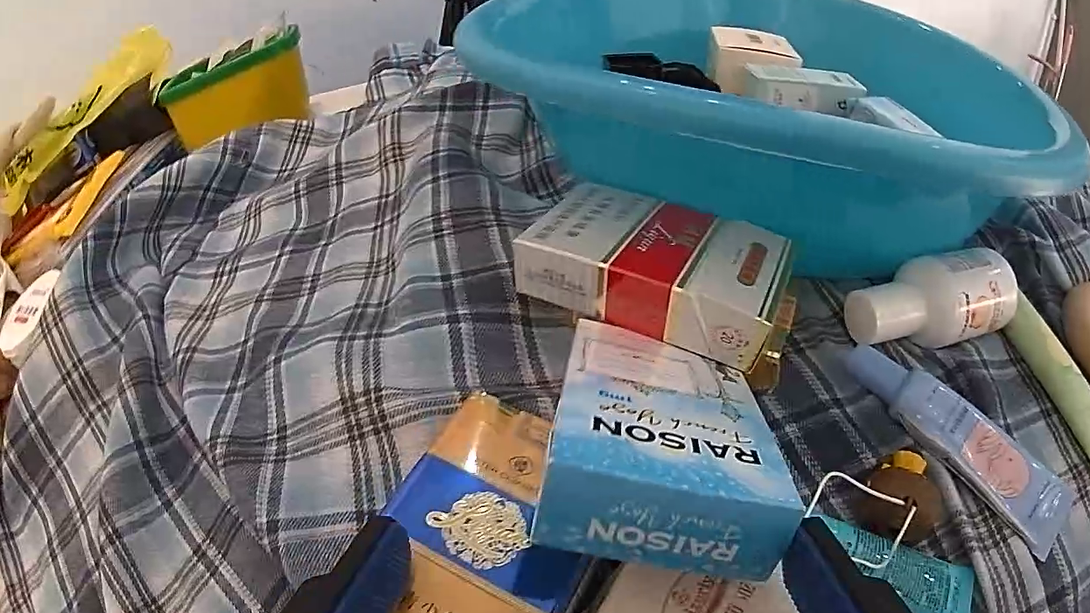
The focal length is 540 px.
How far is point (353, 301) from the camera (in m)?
0.220
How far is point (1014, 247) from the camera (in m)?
0.227
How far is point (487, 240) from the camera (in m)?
0.234
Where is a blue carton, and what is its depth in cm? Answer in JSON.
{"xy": [667, 470], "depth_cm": 10.4}
